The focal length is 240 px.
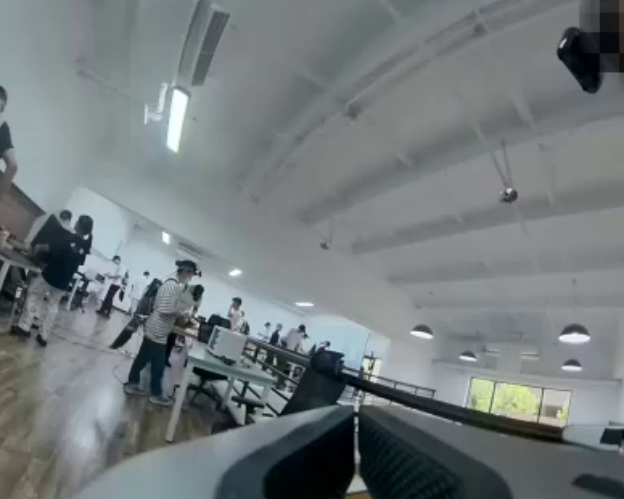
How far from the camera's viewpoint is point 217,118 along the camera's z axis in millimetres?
3157

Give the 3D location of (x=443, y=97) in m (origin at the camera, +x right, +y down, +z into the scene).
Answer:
(1.242, -1.584, 2.089)

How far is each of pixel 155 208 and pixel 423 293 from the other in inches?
237.63

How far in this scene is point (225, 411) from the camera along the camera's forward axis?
2.50 m

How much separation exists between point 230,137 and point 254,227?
1721 millimetres

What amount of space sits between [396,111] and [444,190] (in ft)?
4.61

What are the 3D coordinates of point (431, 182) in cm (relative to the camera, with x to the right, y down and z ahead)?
(163.7, -98.2, 314.9)

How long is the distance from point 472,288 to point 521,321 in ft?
5.94

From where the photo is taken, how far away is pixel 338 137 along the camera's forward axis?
3018mm

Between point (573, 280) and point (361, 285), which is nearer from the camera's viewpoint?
point (573, 280)

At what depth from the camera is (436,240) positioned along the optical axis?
408.5 centimetres

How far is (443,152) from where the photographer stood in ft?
8.68

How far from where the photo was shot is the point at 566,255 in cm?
281.7

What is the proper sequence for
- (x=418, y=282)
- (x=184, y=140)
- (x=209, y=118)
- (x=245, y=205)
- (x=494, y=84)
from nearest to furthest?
(x=494, y=84) < (x=209, y=118) < (x=184, y=140) < (x=245, y=205) < (x=418, y=282)

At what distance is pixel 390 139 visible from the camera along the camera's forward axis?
2.75 metres

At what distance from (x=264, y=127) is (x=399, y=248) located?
3.25 metres

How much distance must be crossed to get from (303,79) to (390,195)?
2088 millimetres

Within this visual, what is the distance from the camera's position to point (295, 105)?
8.865ft

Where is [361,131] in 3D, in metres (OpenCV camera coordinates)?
(0.553, -1.442, 2.822)

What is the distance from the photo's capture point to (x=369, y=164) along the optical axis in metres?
3.28

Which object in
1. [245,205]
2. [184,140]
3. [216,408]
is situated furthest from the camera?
[245,205]

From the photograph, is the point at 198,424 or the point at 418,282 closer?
the point at 198,424
